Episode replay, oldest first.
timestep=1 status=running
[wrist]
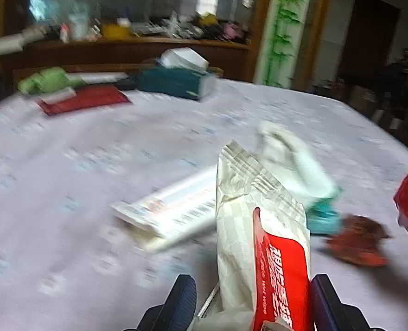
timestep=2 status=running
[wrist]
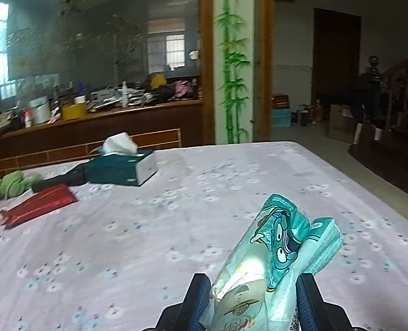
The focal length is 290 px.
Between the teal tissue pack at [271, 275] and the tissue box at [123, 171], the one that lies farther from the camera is the tissue box.
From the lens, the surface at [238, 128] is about 55 in away.
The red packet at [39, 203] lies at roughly 20 in from the camera.
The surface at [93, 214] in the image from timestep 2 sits 19 in from the camera.
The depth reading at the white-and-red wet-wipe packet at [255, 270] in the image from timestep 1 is 4 in.
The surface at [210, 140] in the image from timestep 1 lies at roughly 16 in from the camera.
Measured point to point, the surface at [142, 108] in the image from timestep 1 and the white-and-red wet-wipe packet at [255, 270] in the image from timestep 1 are 18 in apart.
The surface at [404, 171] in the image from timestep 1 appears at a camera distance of 15 in.
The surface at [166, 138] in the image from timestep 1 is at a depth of 16 in.
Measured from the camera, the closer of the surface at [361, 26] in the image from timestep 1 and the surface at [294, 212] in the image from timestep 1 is the surface at [294, 212] in the image from timestep 1.
